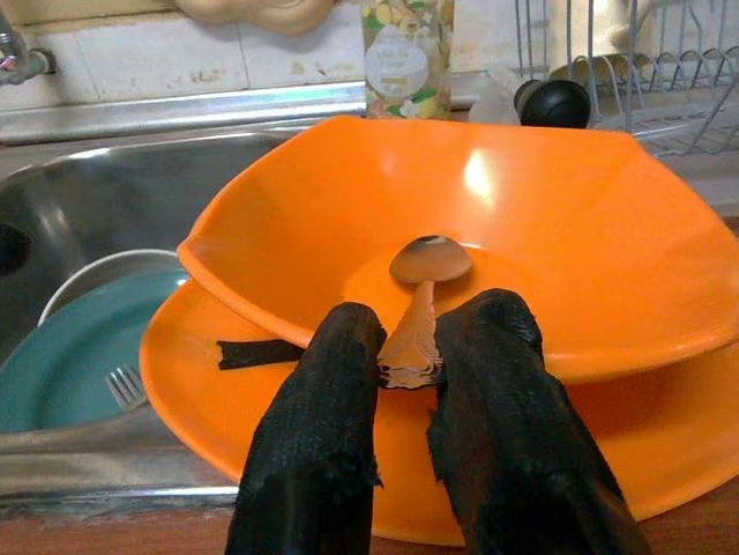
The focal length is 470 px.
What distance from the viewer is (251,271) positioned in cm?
17.9

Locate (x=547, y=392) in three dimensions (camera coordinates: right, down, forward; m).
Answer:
(0.026, 0.017, 0.066)

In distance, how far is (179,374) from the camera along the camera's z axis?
17.7cm

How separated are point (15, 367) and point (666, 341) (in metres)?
0.426

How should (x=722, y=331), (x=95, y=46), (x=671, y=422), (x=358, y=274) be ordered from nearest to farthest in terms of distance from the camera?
(x=722, y=331) < (x=671, y=422) < (x=358, y=274) < (x=95, y=46)

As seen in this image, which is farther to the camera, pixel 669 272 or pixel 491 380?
pixel 669 272

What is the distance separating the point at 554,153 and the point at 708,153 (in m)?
0.168

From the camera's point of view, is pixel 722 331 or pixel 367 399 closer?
pixel 367 399

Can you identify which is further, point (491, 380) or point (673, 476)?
point (673, 476)

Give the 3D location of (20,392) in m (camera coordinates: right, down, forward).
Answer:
(-0.264, 0.092, 0.351)

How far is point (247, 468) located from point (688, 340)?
0.112m

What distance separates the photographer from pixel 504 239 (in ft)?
0.778

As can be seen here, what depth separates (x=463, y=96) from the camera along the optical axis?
49.1cm

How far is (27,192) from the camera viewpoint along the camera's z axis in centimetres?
47.9

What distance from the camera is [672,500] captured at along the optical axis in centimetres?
12.8

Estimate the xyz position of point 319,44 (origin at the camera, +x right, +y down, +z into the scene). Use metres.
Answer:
(-0.056, -0.256, 0.525)

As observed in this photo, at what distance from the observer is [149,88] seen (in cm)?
55.7

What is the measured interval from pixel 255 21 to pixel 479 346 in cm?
53.3

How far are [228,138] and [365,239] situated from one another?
0.308m

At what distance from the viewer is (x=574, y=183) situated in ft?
0.727

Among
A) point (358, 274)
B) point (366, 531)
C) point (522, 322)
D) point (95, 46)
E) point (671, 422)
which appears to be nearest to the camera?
point (366, 531)

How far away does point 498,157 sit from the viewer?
247 mm

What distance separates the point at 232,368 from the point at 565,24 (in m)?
0.409
